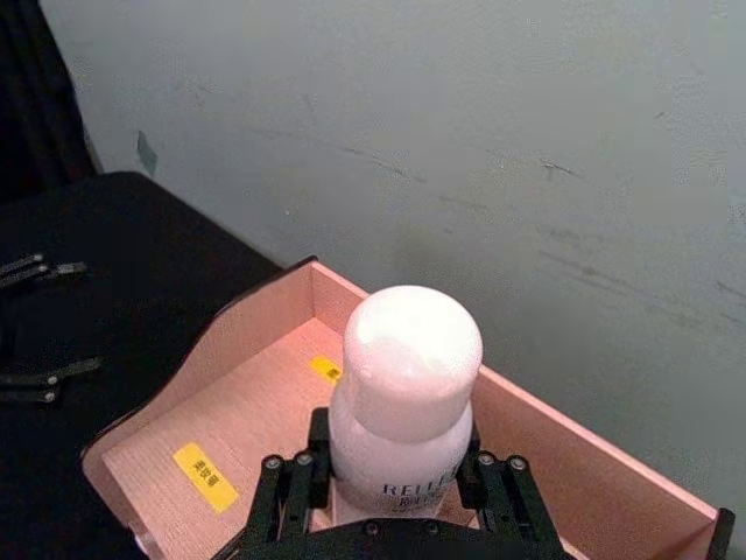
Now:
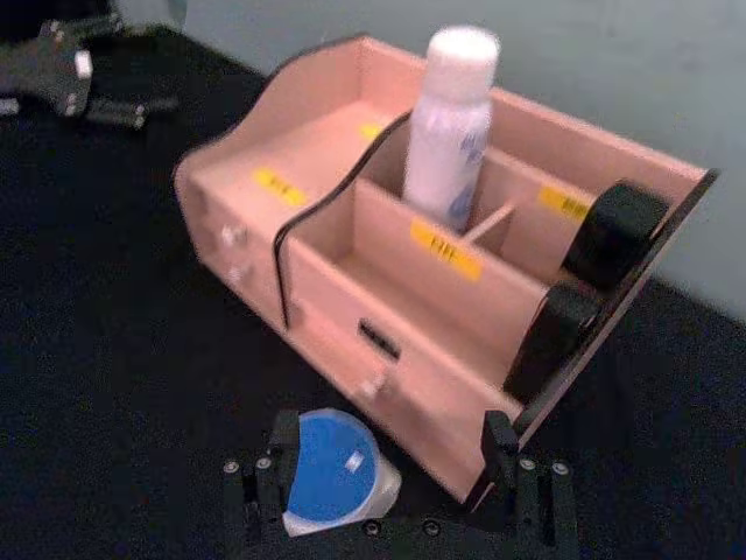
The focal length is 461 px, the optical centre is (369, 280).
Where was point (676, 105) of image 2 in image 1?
[671, 351]
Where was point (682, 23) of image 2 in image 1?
[668, 275]
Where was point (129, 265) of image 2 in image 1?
[38, 537]
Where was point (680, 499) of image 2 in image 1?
out of view
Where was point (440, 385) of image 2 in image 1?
out of view
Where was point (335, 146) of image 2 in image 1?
[279, 394]
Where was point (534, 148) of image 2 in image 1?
[508, 422]
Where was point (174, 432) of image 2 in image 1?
out of view
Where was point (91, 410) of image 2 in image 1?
out of view
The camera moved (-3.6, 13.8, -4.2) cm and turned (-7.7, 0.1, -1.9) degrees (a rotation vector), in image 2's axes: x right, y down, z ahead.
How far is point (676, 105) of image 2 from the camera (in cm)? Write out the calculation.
In image 1: (671, 351)
Lens distortion: small
Without the rotation = (671, 351) rotated by (7.7, -0.1, 1.9) degrees = (665, 298)
Disparity in y = 298 - 105 = 193 px
Pixels from centre = 298 - 280 = 18 px
Depth = (focal length * move down - pixels from centre * move ahead) / disparity = (461 * 13.8 - 18 * (-4.2)) / 193 = (6361.8 - (-75.6)) / 193 = 6437.4 / 193 = 33.4 cm
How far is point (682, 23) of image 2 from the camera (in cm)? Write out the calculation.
In image 1: (668, 275)
Lens distortion: small
Without the rotation = (668, 275) rotated by (7.7, -0.1, 1.9) degrees = (671, 223)
Disparity in y = 223 - 23 = 200 px
Pixels from centre = 223 - 280 = -57 px
Depth = (focal length * move down - pixels from centre * move ahead) / disparity = (461 * 13.8 - (-57) * (-4.2)) / 200 = (6361.8 - 239.4) / 200 = 6122.4 / 200 = 30.6 cm
